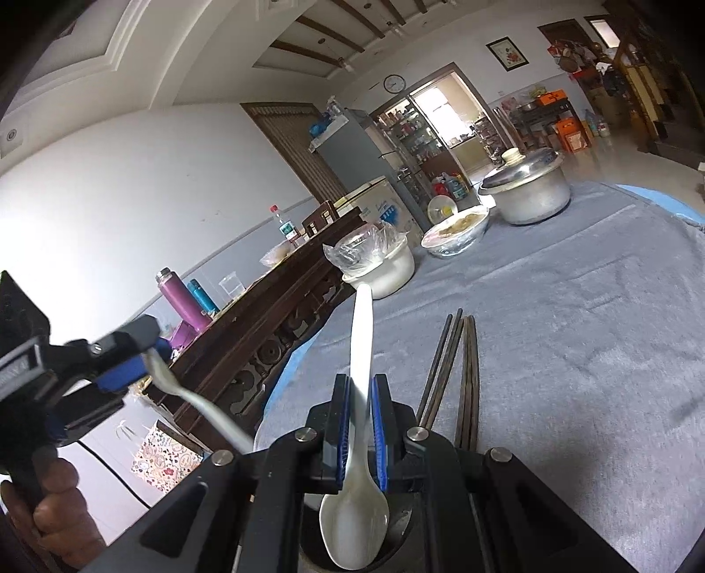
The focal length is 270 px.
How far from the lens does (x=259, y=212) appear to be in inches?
78.26

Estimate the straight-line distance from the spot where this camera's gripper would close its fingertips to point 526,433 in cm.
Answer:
15.6

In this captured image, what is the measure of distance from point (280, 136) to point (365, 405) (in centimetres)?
320.7

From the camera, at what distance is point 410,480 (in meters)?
0.065

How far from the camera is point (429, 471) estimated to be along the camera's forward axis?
62 mm

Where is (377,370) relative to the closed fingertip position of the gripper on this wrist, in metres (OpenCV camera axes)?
(0.029, 0.051, 0.266)

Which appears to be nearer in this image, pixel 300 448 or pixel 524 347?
pixel 300 448

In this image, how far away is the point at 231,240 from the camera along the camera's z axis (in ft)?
5.635

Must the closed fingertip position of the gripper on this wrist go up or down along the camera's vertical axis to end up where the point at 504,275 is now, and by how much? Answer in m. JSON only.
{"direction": "up", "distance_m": 0.092}

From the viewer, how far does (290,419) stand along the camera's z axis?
422mm

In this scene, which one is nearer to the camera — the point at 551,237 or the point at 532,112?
the point at 551,237

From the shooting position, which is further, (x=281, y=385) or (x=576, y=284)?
(x=281, y=385)

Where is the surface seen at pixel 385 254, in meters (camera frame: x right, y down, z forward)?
(0.059, -0.118, 0.560)

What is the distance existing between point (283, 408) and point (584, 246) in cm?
57.1

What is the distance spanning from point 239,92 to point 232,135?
72.9 centimetres

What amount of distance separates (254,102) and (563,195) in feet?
11.193

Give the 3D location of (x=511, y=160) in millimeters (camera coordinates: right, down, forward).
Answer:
(313, -307, 422)

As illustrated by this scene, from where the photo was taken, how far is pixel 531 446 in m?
0.160

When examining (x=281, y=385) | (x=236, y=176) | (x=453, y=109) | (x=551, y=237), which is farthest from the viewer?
(x=453, y=109)

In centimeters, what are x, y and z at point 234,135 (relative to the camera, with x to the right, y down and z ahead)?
(-117.2, -166.3, 198.2)

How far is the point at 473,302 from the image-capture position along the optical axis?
37.2 cm

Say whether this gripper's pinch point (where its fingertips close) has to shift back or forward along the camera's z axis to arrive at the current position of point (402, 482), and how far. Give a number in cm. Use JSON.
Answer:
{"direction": "back", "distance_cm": 6.4}

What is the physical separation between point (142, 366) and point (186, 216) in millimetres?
1824

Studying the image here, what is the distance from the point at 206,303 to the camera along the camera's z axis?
3.865 ft

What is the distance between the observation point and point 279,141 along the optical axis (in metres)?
2.452

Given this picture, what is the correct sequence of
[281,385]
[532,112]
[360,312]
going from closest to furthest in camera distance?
[360,312] → [281,385] → [532,112]

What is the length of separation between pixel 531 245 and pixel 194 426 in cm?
69.8
